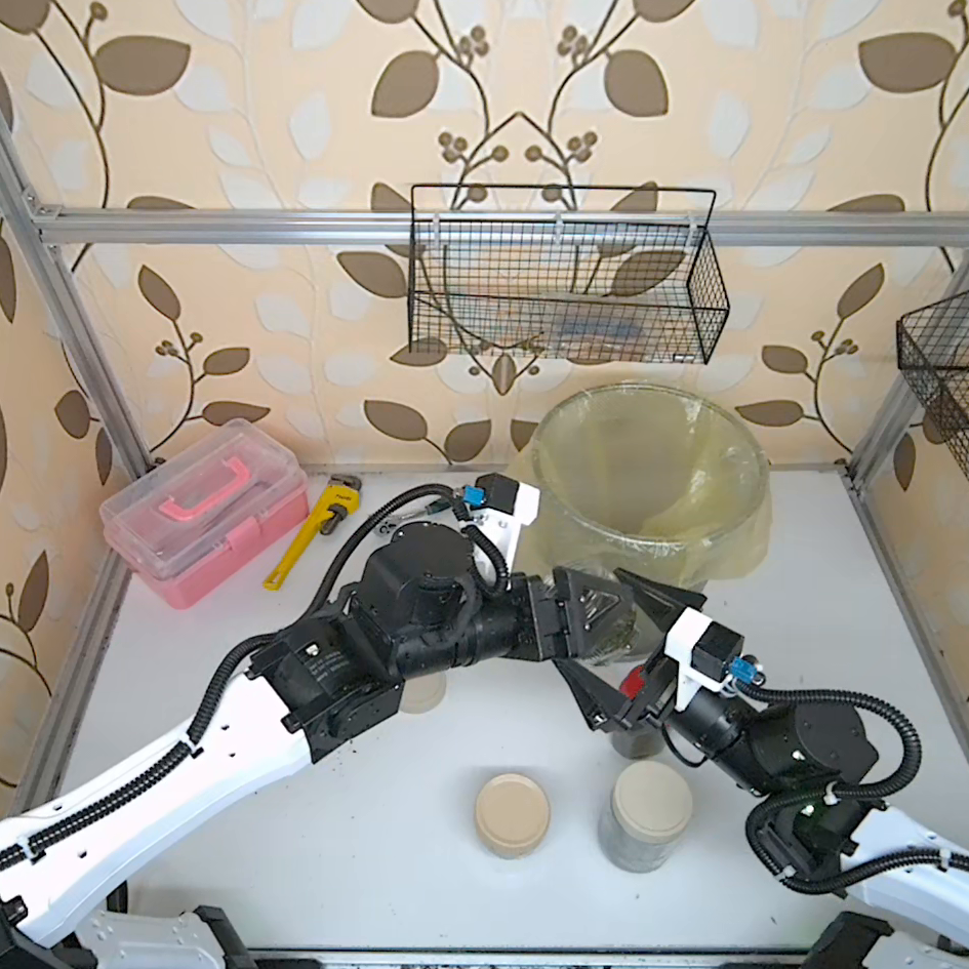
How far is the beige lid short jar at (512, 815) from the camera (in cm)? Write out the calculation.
Endpoints: (473, 815), (552, 815)
True size ≈ 8.5 cm
Apparent size = 552 - 473 = 79 px
Focal length ≈ 750 px
Depth = focal length · true size / apparent size = 750 · 8.5 / 79 = 80.7 cm
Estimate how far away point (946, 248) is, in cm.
97.3
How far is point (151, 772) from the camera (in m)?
0.444
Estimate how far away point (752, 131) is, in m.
0.859
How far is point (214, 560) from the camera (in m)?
1.033
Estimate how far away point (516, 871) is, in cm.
83.7
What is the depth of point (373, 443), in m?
1.231
